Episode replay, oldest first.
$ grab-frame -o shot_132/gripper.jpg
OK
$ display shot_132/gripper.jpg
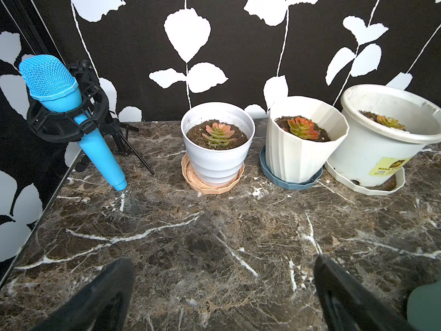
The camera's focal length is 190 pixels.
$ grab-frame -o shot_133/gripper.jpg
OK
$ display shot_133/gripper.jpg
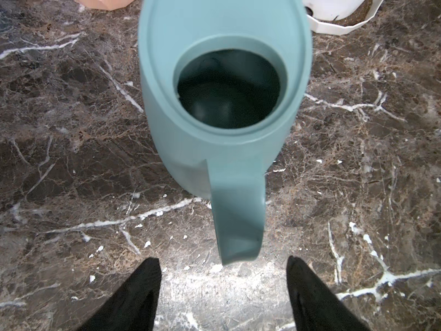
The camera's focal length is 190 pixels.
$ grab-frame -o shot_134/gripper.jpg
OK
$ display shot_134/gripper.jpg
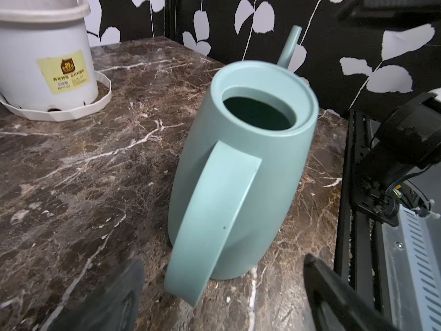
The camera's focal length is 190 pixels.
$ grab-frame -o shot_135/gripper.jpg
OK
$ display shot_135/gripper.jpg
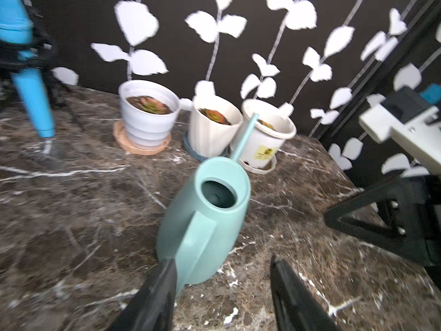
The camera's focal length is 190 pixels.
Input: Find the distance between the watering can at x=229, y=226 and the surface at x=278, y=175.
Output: 392 mm.
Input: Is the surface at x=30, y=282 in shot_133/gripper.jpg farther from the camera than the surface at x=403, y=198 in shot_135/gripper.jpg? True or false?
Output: True.
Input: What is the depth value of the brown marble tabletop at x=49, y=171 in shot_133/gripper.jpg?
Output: 230 mm.
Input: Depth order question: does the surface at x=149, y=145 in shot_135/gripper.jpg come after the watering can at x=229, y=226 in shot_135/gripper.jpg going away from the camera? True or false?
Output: True.
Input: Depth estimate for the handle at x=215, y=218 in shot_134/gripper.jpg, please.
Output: 95 mm.
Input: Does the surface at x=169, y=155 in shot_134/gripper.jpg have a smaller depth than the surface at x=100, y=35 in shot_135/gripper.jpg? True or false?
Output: True.
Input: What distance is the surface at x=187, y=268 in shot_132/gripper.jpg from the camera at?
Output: 289 mm.
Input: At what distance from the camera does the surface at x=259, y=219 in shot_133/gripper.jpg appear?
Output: 94 mm.
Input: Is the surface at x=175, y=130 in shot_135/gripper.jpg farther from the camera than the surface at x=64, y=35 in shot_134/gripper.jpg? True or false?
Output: True.
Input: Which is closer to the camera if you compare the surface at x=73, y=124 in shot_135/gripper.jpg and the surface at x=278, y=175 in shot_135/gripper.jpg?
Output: The surface at x=73, y=124 in shot_135/gripper.jpg.
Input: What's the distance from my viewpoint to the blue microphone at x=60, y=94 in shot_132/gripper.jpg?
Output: 221 mm.
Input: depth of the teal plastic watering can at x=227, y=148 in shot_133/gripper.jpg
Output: 81 mm.
